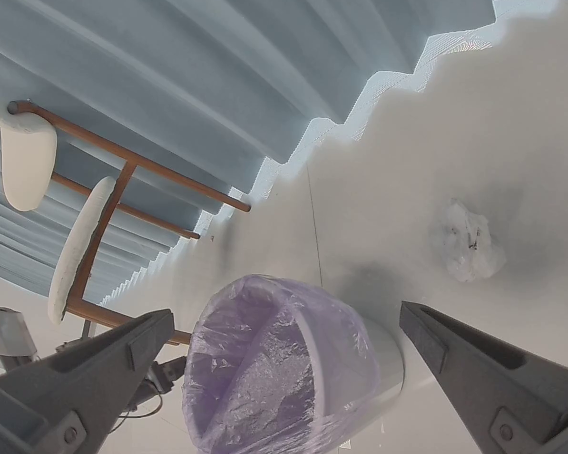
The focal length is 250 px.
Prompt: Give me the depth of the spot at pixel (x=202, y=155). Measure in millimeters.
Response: 679 mm

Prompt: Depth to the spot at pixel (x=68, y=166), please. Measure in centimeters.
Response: 65.9 cm

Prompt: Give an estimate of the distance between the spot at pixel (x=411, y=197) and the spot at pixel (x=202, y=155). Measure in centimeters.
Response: 56.1 cm

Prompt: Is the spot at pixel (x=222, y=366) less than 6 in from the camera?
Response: nope

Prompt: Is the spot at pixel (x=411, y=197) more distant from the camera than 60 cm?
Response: nope

